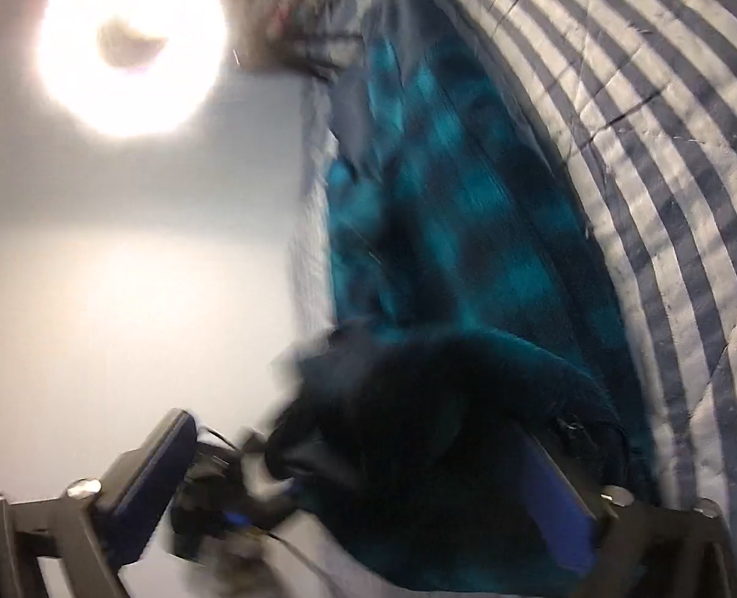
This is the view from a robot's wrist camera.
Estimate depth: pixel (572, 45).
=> 13.5 cm
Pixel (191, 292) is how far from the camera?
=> 66.6 cm
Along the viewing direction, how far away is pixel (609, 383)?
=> 12.8 cm
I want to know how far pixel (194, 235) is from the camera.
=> 70.4 cm
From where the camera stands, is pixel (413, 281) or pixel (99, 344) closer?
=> Pixel (413, 281)
